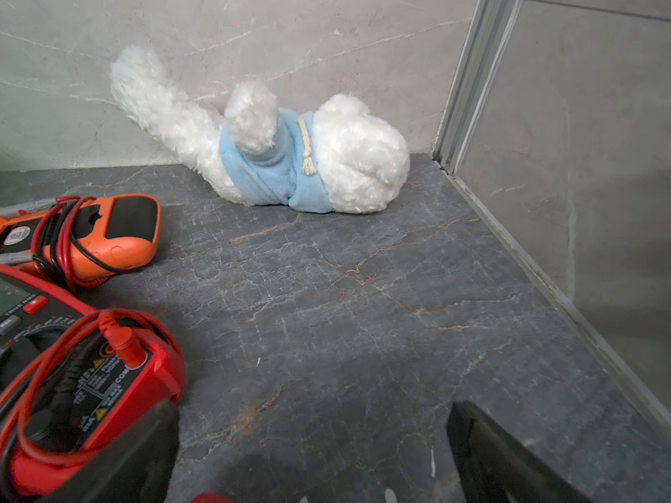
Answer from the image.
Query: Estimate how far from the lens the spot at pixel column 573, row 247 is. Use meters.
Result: Its depth is about 0.322 meters.
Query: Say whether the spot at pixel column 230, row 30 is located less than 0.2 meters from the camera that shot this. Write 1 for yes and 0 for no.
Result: 0
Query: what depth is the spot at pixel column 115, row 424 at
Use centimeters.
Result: About 12.8 centimeters.
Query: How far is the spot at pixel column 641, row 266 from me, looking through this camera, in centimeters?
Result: Looks like 26.7 centimeters.
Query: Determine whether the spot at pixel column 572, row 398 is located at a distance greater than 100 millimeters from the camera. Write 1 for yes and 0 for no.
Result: 1
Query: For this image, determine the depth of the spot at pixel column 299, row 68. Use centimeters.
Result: Somewhere near 37.9 centimeters.
